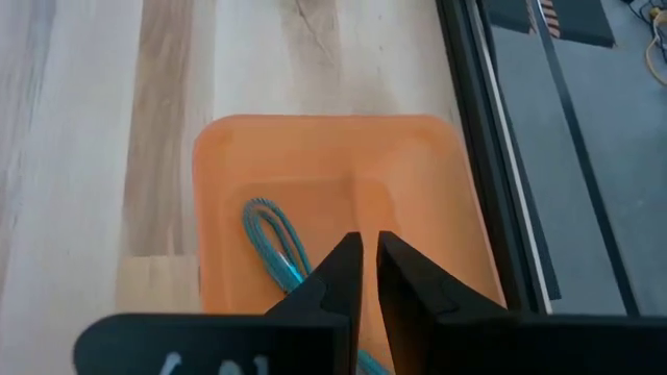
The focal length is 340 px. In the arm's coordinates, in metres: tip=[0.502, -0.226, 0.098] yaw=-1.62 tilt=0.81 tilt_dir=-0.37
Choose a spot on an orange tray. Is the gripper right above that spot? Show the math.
Orange tray: at (362, 173)
Spot straight below the gripper: (308, 279)
Offset right in the picture ≈ 0.030 m
Offset up in the picture ≈ 0.064 m
Picture right, in the arm's axes = (cos(yaw), sin(yaw)) = (cos(-1.62), sin(-1.62)) = (-0.049, -0.999)
Picture up, in the arm's axes = (-sin(yaw), cos(yaw)) = (0.999, -0.049)
Move = offset right * picture right + offset up * picture up = 0.030 * (-0.049, -0.999) + 0.064 * (0.999, -0.049) = (0.062, -0.033) m
Goal = tip + move = (0.502, -0.226) + (0.062, -0.033) = (0.564, -0.259) m
Length of the move = sqrt(0.062^2 + (-0.033)^2) = 0.070 m
Lined up (within 0.02 m)? 0.070 >= 0.02, so no
